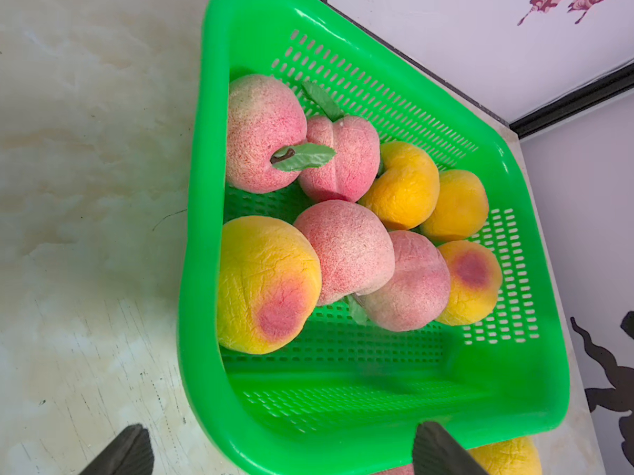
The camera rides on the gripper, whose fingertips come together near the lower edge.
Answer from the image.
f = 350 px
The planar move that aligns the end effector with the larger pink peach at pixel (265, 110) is 0.7 centimeters to the left and 6.1 centimeters up.
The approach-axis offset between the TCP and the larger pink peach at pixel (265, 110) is 16.5 centimeters.
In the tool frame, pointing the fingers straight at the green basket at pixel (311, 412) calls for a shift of 1.9 centimeters to the right and 7.6 centimeters down.
